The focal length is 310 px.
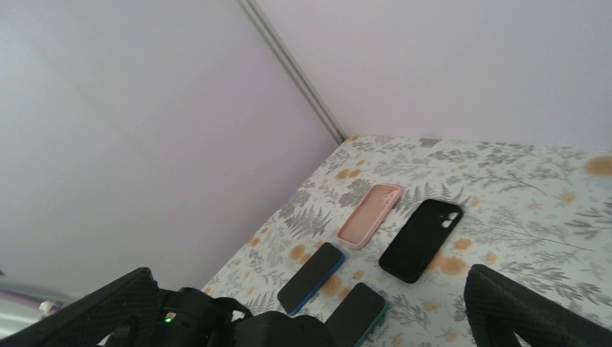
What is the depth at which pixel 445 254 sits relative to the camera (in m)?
0.460

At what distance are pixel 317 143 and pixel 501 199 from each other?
1.881 feet

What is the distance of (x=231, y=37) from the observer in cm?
79.1

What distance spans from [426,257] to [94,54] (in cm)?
76.8

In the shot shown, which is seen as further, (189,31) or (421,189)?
(189,31)

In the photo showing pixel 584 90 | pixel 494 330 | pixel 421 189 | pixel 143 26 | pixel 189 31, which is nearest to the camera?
pixel 494 330

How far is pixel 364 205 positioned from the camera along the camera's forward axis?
2.122 ft

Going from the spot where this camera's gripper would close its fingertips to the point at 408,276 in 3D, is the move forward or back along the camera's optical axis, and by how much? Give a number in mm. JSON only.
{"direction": "forward", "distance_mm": 364}

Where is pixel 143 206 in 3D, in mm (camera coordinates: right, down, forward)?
(-400, 73, 752)

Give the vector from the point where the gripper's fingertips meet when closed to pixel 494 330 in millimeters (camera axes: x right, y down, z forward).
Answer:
(48, 7, -14)

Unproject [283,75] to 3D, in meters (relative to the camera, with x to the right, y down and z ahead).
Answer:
(-0.066, -0.284, 0.876)

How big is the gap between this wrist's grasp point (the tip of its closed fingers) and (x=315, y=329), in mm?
172

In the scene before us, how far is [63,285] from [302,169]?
2.148 feet

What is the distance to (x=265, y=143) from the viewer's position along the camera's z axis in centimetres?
88.1

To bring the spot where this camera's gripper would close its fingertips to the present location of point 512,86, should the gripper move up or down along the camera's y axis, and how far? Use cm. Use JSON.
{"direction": "up", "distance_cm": 17.1}

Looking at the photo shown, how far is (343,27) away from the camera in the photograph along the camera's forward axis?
0.633 m

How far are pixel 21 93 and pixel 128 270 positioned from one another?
44.3 centimetres

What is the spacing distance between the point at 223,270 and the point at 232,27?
0.622 metres

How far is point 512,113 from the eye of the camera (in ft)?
1.644

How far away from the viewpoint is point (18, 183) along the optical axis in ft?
2.072

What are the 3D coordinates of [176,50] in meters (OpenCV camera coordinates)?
(-0.312, -0.300, 0.734)

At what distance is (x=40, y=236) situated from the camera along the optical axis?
2.176ft

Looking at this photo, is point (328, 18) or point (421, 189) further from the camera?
point (328, 18)

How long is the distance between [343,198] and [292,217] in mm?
149

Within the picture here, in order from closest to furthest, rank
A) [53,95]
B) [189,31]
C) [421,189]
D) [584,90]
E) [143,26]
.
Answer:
[584,90]
[421,189]
[53,95]
[143,26]
[189,31]

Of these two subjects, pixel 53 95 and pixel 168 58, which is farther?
pixel 168 58

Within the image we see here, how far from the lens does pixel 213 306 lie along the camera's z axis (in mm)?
275
